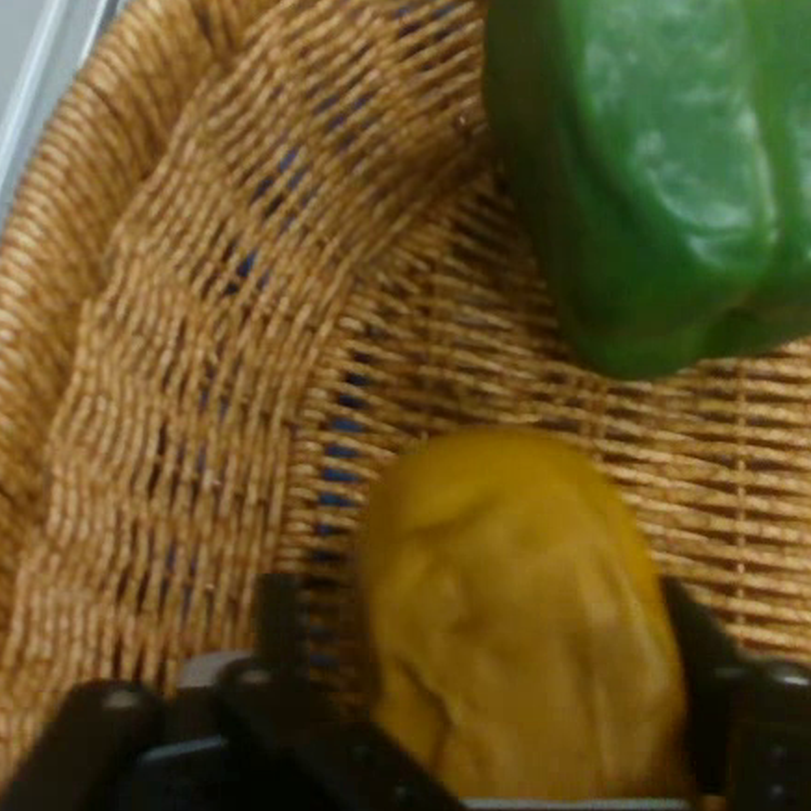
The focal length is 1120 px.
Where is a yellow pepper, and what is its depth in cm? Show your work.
Position in the image: (526, 670)
Edges: (368, 633), (664, 605)
Span in pixels = sqrt((664 - 368)^2 + (633 - 605)^2) = 297 px
True span: about 4.2 cm
Distance from the camera = focal length * true span / span in pixels = 1120 * 4.2 / 297 = 15.8 cm
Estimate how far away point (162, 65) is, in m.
0.198
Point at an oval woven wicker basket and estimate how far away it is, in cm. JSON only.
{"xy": [266, 281], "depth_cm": 23.4}
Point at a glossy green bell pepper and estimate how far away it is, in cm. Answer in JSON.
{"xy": [682, 123], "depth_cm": 17.9}
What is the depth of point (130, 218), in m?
0.205
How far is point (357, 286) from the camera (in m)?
0.243
